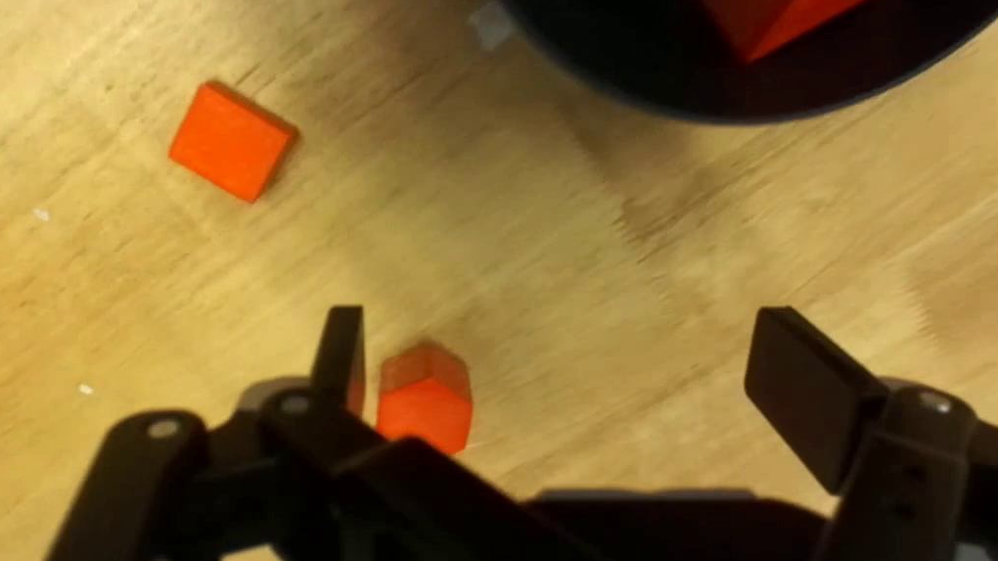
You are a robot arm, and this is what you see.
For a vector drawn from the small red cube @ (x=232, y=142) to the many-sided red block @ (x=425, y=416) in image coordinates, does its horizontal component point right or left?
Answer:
Right
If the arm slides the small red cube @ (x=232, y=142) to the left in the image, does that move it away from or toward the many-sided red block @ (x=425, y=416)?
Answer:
Away from
